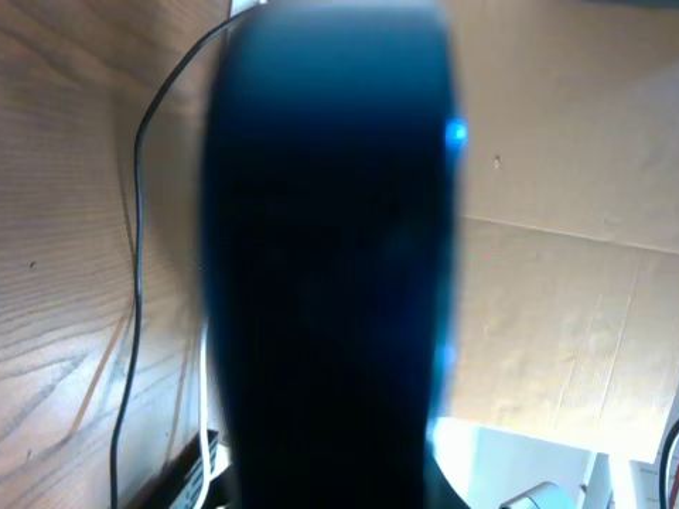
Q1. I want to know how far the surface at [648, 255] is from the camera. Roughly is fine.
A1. 83 cm

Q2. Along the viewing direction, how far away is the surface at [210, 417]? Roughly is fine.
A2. 63 cm

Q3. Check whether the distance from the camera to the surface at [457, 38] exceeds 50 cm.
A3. yes

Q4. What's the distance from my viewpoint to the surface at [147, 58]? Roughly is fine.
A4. 36 cm

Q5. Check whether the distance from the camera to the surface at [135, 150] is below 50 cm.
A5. yes

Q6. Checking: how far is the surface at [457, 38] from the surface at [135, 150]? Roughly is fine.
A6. 68 cm

